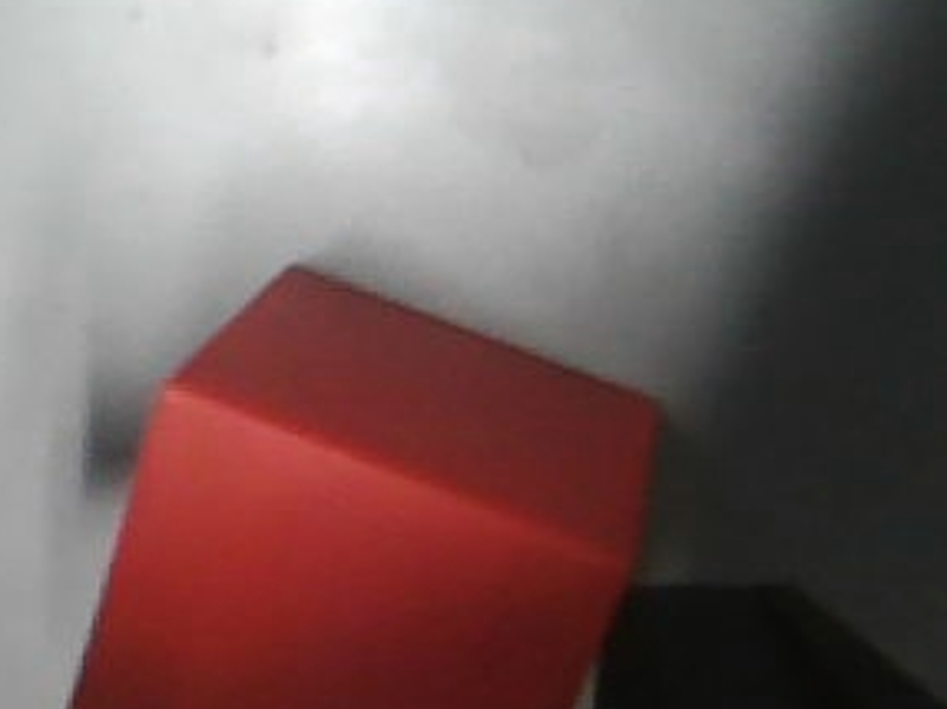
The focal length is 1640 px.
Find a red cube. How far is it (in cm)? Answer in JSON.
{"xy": [382, 531], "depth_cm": 11.6}
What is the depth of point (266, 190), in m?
0.142
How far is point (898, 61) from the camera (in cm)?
12.5
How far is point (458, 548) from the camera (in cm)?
11.4
